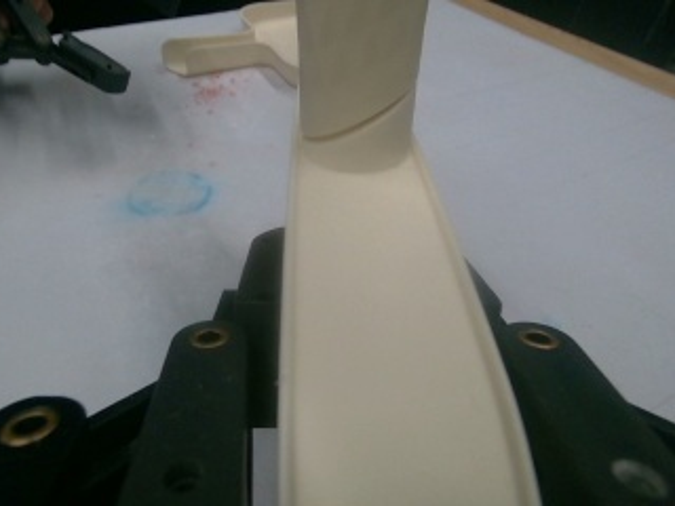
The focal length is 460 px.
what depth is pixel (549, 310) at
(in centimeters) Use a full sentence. The camera sees pixel (549, 310) at a depth of 21.5 centimeters.
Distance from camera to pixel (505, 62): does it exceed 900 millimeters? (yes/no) No.
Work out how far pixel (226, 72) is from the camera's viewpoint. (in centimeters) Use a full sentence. The distance from the camera to pixel (226, 72) is 38.3 centimeters.
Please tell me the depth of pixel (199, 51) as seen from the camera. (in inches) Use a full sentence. The range from the camera to pixel (199, 51) is 14.5 inches.
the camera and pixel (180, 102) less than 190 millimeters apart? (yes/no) No.
